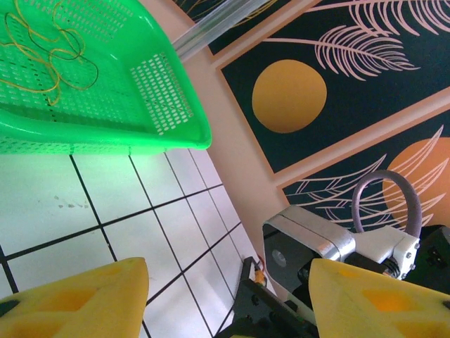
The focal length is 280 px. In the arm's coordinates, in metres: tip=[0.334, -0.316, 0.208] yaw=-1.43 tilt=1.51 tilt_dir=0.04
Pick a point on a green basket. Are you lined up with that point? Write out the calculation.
Green basket: pixel (162, 92)
Going straight down, the gripper lands: below the image
Gap right in the image ≈ -0.002 m
Gap up in the image ≈ 0.415 m
Image right, in the arm's axes = (cos(yaw), sin(yaw)) = (cos(-1.43), sin(-1.43)) = (0.140, -0.990)
Image up, in the arm's axes = (-sin(yaw), cos(yaw)) = (0.990, 0.140)
Move = gap right × image right + gap up × image up = -0.002 × (0.140, -0.990) + 0.415 × (0.990, 0.140) = (0.411, 0.060) m
Goal = tip + move = (0.334, -0.316) + (0.411, 0.060) = (0.745, -0.256) m
Length of the move = √(0.411² + 0.060²) = 0.415 m
Lined up (within 0.02 m)? 0.415 ≥ 0.02, so no
